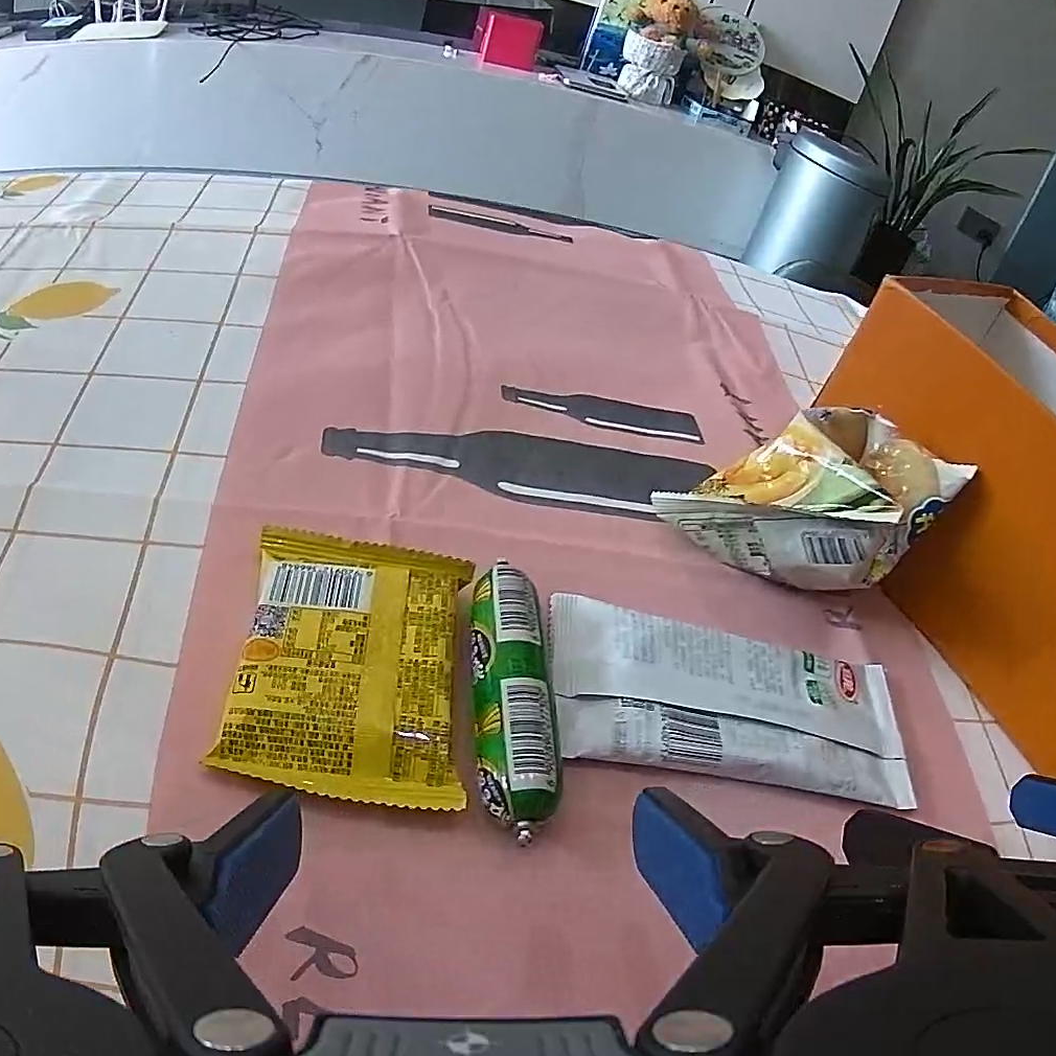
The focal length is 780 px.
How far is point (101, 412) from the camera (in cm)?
28.7
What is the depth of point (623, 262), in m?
0.48
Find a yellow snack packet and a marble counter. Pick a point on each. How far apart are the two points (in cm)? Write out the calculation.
Yellow snack packet: pixel (339, 673), depth: about 22.0 cm
Marble counter: pixel (307, 117), depth: about 138.7 cm
Gap in the image plane: about 112.2 cm
Depth gap = 138.7 - 22.0 = 116.7 cm
Total distance = sqrt(gap in the image plane^2 + depth gap^2) = sqrt(112.2^2 + 116.7^2) = 161.9 cm
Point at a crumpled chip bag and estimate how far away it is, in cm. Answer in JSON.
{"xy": [819, 500], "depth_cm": 25.2}
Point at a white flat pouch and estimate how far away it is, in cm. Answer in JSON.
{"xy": [724, 699], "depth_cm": 24.8}
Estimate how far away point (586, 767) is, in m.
0.23
